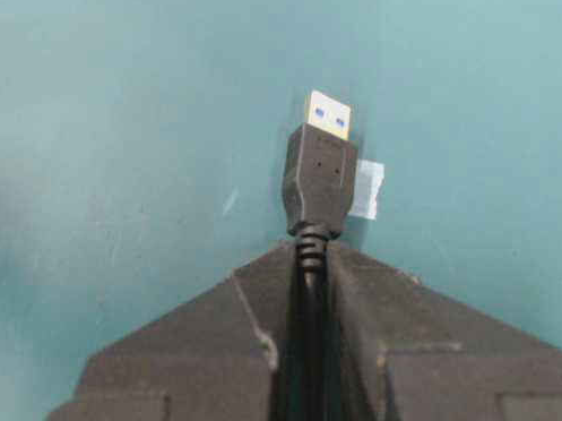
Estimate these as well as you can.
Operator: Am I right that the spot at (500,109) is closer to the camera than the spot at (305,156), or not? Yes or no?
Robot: no
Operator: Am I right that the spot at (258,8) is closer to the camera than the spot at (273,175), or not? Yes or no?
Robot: no
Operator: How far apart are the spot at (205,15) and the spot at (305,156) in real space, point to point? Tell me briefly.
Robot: Around 6.2cm, point to point.
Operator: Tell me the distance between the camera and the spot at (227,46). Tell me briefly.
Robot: That's 18.6cm.
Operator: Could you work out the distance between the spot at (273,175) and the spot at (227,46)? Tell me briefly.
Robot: Close to 4.0cm.
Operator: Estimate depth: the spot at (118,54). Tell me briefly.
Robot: Depth: 18.2cm.
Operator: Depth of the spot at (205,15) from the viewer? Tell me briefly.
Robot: That's 19.1cm.
